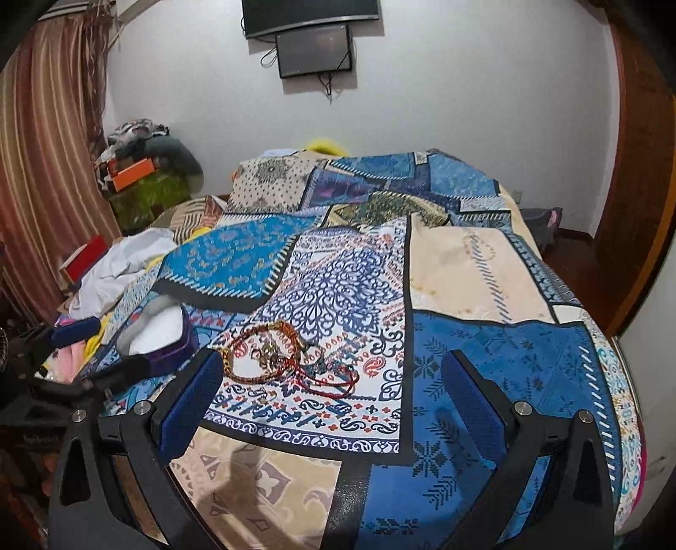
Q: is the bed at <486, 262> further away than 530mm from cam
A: No.
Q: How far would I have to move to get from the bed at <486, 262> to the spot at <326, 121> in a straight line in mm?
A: 1335
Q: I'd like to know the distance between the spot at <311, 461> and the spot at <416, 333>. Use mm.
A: 123
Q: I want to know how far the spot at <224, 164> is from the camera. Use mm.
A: 1523
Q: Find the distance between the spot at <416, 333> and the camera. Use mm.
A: 191
